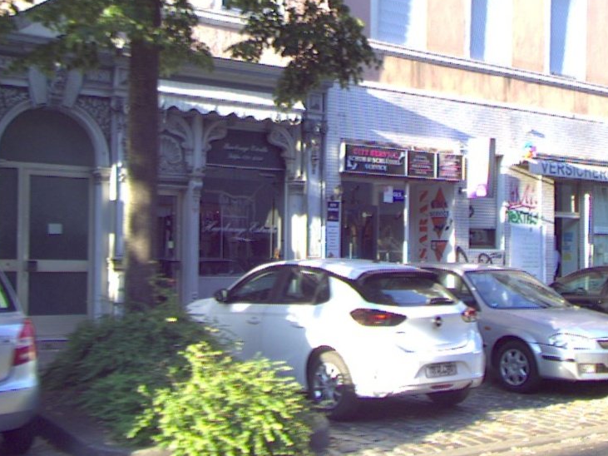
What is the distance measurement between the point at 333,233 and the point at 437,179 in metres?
3.10

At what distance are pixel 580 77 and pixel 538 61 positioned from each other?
134cm

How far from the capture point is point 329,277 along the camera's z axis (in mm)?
7898

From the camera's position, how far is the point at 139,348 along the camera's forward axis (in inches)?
264

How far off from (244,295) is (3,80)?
5.41 m

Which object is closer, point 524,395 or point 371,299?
point 371,299

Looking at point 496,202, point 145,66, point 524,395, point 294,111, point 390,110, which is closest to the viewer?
point 145,66

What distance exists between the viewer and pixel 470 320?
8288mm

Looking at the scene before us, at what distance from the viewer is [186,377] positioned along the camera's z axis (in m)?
6.38

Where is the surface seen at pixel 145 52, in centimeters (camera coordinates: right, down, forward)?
(-145, -153, 736)

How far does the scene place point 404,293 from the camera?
7.70m

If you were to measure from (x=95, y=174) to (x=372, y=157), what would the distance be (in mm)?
5342

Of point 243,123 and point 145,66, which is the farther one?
point 243,123

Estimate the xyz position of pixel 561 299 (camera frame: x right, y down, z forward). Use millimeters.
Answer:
(3127, 846, 10199)

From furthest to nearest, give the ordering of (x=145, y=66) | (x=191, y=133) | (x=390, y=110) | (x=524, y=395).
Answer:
1. (x=390, y=110)
2. (x=191, y=133)
3. (x=524, y=395)
4. (x=145, y=66)

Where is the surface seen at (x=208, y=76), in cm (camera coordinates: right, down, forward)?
(-161, -242, 1358)

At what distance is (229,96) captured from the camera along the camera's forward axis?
1355cm

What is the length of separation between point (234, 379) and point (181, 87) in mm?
7468

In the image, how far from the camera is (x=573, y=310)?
956 cm

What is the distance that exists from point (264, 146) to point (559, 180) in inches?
330

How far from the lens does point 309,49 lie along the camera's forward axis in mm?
9149

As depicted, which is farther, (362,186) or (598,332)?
(362,186)

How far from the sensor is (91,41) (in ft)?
23.9
